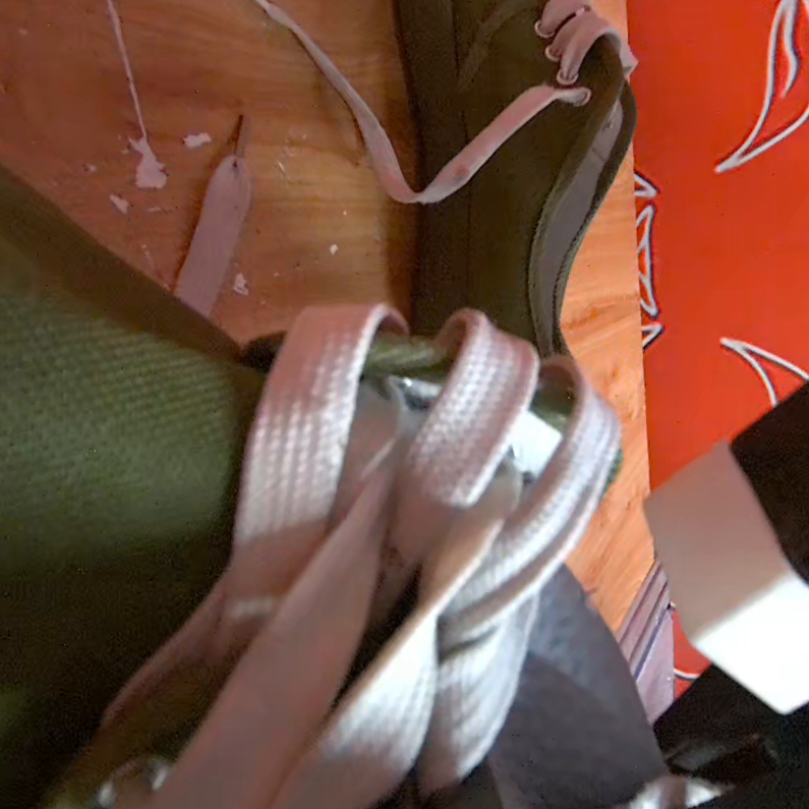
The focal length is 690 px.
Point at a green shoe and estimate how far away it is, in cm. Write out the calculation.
Position in the image: (482, 20)
Edge pixels: (409, 82), (628, 70)
Size in the image = sqrt((628 - 409)**2 + (82 - 70)**2) = 219 px
Actual size ~ 9.3 cm
Distance = focal length * actual size / size in the image = 690 * 9.3 / 219 = 29.3 cm
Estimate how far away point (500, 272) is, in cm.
27.3
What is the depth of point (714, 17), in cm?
67.0
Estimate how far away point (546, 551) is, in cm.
9.0
